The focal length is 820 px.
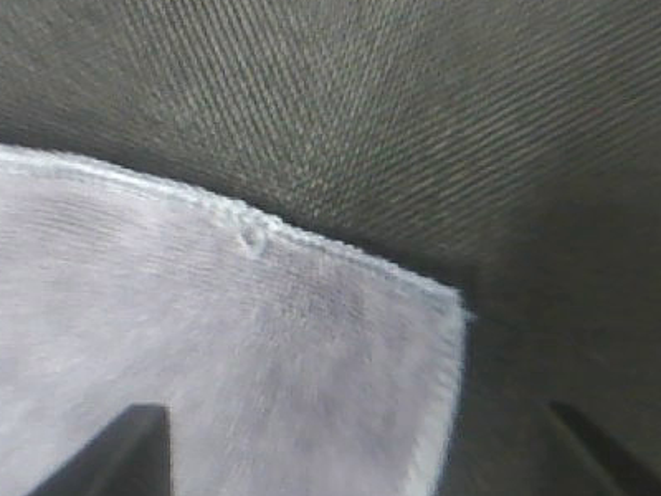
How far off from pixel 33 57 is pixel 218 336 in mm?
66

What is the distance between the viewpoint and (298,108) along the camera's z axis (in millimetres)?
167

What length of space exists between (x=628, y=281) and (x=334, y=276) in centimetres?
6.1

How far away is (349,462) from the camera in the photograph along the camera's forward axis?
16.6 centimetres

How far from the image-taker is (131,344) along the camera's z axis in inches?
6.56

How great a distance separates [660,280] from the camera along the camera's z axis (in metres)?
0.170

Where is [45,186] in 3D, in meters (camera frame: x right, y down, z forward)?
(-0.057, -0.012, 0.167)

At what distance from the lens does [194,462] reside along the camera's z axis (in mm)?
166

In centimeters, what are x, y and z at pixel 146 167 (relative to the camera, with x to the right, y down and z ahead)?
(-3.7, -1.6, 16.7)

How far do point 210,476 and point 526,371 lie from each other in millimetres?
67

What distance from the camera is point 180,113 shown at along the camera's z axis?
0.166 metres

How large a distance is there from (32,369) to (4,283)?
0.018 meters

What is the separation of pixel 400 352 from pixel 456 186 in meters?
0.036

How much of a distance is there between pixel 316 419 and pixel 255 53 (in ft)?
0.245

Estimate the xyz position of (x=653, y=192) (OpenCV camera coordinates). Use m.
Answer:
(0.066, -0.011, 0.169)

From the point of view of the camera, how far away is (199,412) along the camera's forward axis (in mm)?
166

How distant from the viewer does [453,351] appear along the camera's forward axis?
168 mm

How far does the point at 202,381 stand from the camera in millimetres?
167
